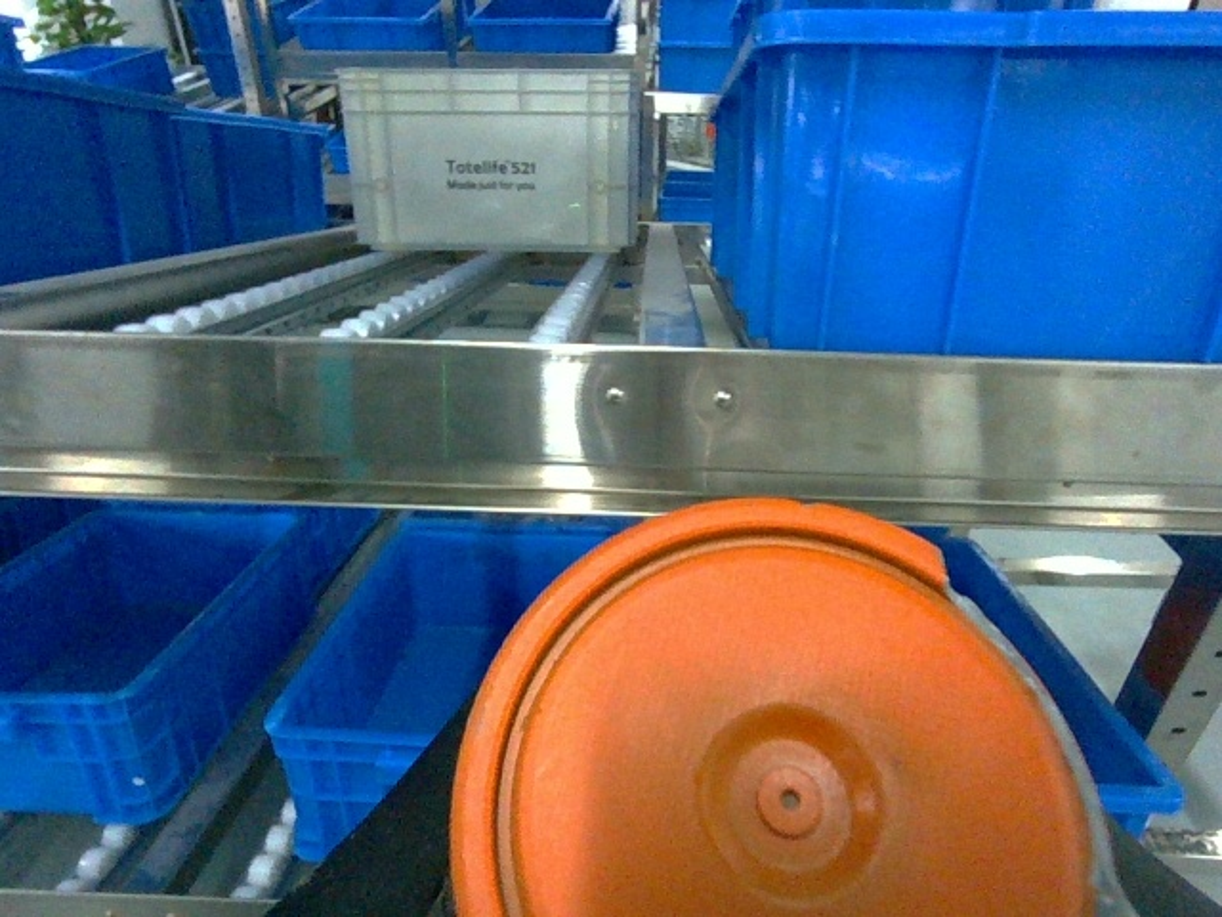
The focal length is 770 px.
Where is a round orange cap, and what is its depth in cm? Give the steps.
Position in the image: (783, 734)
Edge pixels: (474, 707), (1045, 707)
Size in pixels = 1045 - 474 = 571 px
True size ≈ 5.1 cm
Distance = focal length * true size / size in pixels = 770 * 5.1 / 571 = 6.9 cm
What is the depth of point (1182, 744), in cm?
75.4
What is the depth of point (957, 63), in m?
0.36
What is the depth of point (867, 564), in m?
0.07
